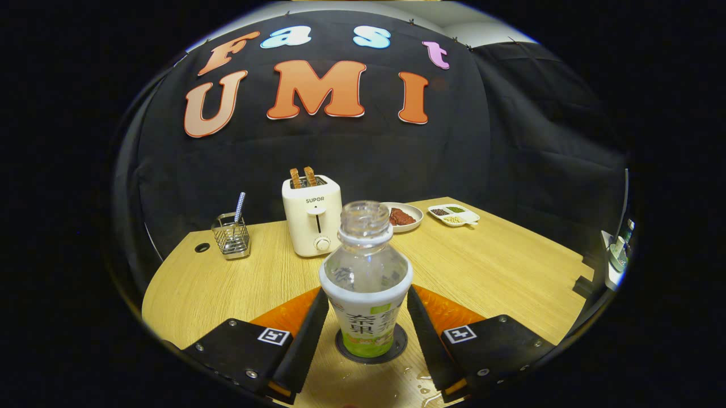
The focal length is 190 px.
**How far away does the dark round coaster at pixel [396, 347] sit from the point where this was shot (millimetres)? No need to be exact. Tell me briefly.**
174 millimetres from the camera.

**Can you see whether the divided dish at pixel [454, 214] or the wooden table at pixel [499, 271] is farther from the camera? Tell me briefly.**
The divided dish is farther.

**please estimate depth for the white toaster at pixel [312, 219]
(Unit: millimetres) No need to be exact. Tell me briefly.**
The white toaster at pixel [312, 219] sits about 336 millimetres away.

**Say the depth of the spot at [460, 224]. (Unit: millimetres) No need to be exact. Tell me briefly.**
Approximately 505 millimetres.

**Depth to the spot at [260, 279], please. (Unit: millimetres) No need to be exact. Tell me briefly.**
Maybe 286 millimetres.

**Need depth of the spot at [475, 225] from the camera. (Unit: millimetres) No need to be exact. Tell me briefly.**
I'd estimate 514 millimetres.

